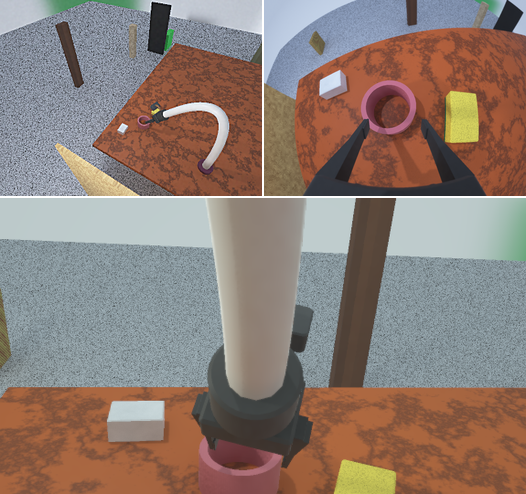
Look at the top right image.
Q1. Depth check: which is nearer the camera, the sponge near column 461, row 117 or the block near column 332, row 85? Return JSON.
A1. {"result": "sponge"}

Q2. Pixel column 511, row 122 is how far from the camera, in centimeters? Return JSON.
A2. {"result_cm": 16.6}

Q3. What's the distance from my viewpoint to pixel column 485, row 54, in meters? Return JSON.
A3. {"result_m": 0.250}

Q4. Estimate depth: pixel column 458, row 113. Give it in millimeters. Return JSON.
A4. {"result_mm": 167}

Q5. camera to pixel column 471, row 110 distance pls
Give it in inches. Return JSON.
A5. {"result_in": 6.5}

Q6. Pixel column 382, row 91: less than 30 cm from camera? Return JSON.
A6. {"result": true}

